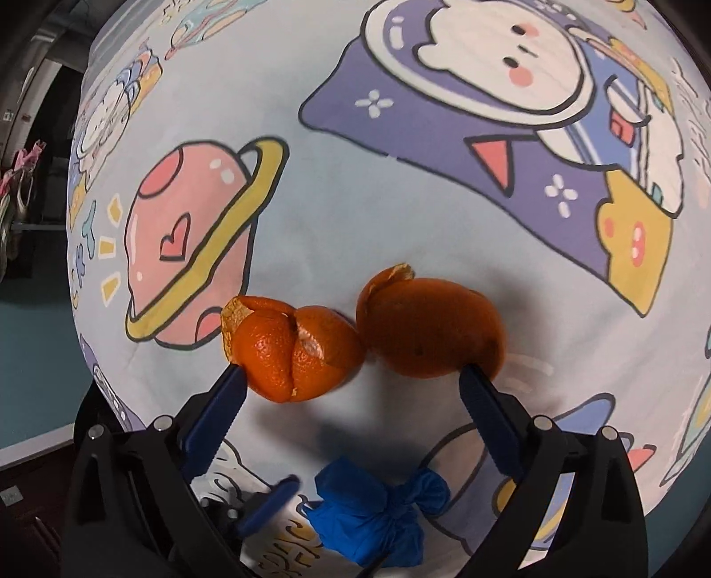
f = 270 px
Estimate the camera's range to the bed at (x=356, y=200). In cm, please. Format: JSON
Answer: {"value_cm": 12.9}
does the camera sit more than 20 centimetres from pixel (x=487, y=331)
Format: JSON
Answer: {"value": false}
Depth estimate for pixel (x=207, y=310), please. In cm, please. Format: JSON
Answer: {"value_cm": 15.1}
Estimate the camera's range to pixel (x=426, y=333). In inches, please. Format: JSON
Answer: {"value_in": 3.9}
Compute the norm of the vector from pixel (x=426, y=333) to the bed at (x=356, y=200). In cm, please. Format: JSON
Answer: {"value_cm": 7.2}
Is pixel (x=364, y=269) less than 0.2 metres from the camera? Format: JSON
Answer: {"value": true}
